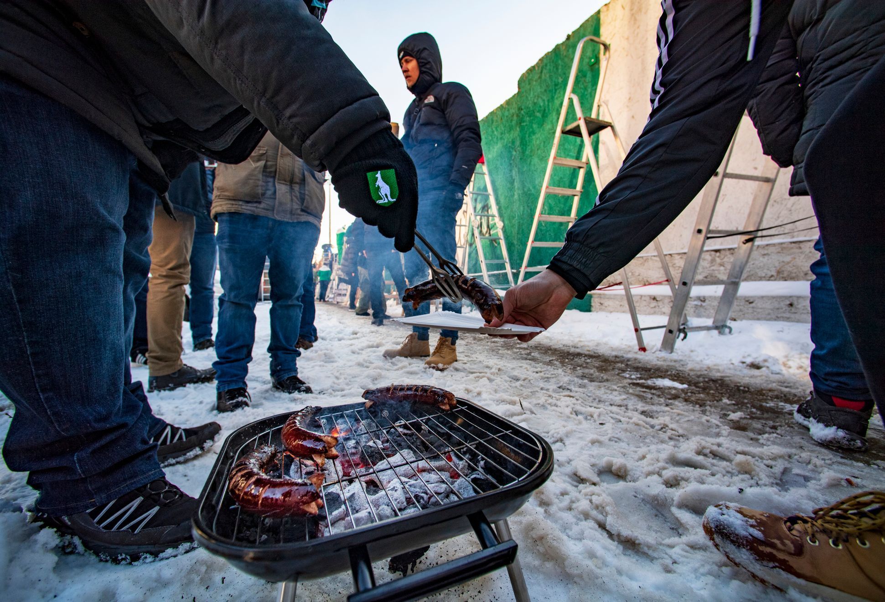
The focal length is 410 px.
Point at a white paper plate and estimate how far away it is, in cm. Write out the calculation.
Location: (464, 324)
Endpoints: (394, 319), (542, 331)
Span in pixels = √((542 − 394)² + (331 − 319)²) = 148 px
True span ≈ 25.1 cm
Depth = focal length × true span ÷ span in pixels = 410 × 25.1 ÷ 148 = 69.5 cm
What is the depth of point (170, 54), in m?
0.585
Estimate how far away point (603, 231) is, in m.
0.654
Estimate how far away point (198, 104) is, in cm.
63.7
